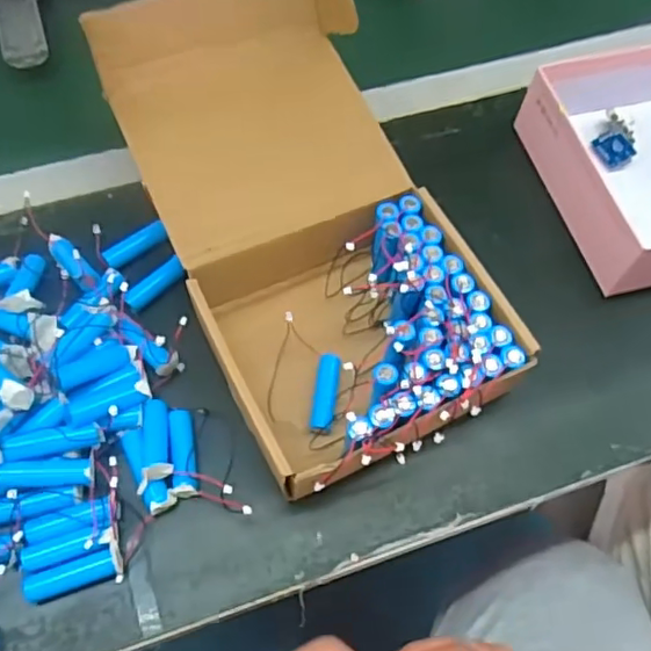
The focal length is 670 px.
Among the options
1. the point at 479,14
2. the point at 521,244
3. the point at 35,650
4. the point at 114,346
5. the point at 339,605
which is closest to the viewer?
the point at 35,650

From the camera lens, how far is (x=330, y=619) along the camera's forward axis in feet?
3.264

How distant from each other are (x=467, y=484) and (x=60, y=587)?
0.235m

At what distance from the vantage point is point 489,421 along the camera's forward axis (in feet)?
1.393

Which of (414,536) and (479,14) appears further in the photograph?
(479,14)

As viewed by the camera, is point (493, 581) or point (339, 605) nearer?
point (493, 581)

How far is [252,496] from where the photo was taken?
0.393 metres

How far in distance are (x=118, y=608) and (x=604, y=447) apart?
0.989 feet

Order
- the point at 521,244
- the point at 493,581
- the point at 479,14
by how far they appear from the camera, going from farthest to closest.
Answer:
1. the point at 479,14
2. the point at 493,581
3. the point at 521,244

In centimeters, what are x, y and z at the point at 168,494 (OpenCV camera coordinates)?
(-8.9, 9.6, 38.0)

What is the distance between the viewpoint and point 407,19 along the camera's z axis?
718 millimetres

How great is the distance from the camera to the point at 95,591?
1.203 feet

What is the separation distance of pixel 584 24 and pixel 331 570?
0.589m

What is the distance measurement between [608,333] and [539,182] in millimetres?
132

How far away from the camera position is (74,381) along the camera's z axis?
15.49 inches

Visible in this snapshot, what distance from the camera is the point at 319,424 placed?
404mm

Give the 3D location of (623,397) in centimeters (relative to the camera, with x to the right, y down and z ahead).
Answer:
(19.1, 4.6, 43.5)

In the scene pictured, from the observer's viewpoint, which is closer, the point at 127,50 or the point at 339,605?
the point at 127,50

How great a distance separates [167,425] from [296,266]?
5.46 inches

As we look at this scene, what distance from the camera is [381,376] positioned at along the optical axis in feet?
1.239

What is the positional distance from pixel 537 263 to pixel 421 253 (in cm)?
11.2

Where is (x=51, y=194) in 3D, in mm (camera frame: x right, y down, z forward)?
(-200, -96, 492)

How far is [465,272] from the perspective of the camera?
41.2 centimetres
